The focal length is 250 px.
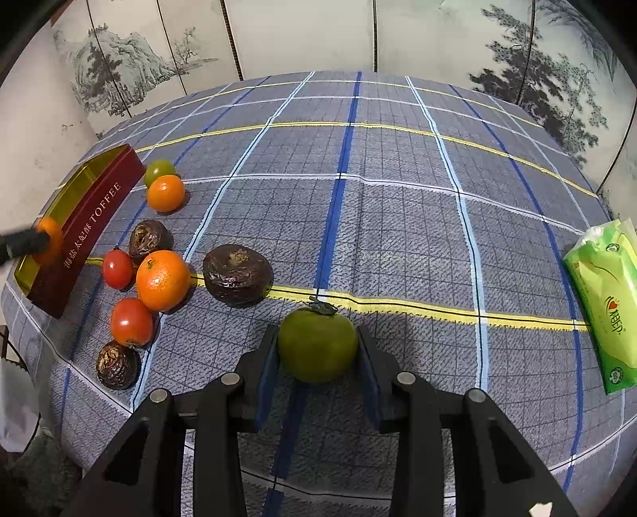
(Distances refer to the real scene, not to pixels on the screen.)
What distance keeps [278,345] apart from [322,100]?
34.7cm

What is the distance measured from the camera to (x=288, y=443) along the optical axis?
99mm

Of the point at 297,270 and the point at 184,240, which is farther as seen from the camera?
the point at 184,240

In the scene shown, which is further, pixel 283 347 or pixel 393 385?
pixel 283 347

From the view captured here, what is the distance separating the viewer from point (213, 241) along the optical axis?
0.173 metres

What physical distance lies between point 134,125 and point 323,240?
688mm

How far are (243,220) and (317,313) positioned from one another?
0.362ft

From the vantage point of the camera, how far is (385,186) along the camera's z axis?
186 millimetres

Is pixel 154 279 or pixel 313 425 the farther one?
pixel 154 279

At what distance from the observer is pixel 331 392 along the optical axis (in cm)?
11.2

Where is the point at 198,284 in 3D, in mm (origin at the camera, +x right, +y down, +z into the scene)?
(-81, 9, 154)

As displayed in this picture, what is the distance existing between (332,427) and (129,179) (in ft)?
1.112

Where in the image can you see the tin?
[92, 227]

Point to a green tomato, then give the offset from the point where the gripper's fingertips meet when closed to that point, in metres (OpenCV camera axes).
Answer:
(317, 344), offset (-0.001, -0.006, -0.032)

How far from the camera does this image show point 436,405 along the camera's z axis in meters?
0.059

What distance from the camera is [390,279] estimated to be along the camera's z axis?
14.3 centimetres

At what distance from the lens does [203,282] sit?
154mm

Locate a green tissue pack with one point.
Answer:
(605,302)

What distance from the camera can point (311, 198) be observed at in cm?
18.3

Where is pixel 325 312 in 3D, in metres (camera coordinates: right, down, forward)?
(0.004, 0.018, 0.106)
